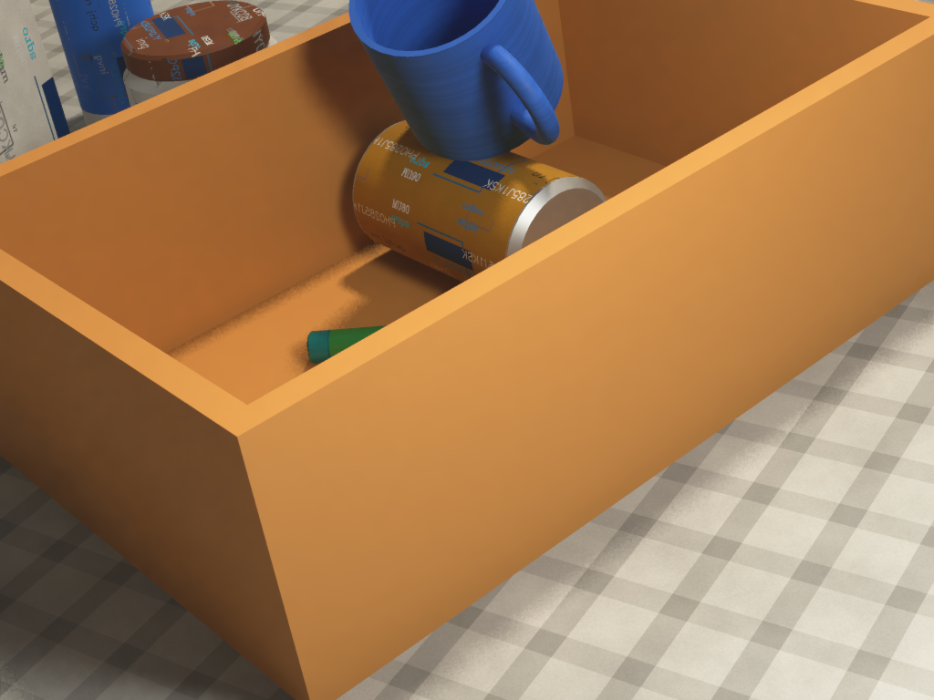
Input: Estimate how far from the lens the mug @ (465, 71) is.
Output: Approximately 695 millimetres.
Input: Relative to the spot at pixel (873, 246), how far back does the spot at pixel (660, 156) sit?
Output: The spot at pixel (660, 156) is farther by 168 millimetres.
Input: How far from the camera would you say the spot at pixel (380, 505) is?
Output: 544 millimetres or so.
Input: Please tell me the depth of the can @ (461, 203) as seen from the camera.
Output: The depth is 735 millimetres.
Input: How far from the camera would you say the spot at pixel (433, 4) is?
Output: Looks like 760 millimetres.
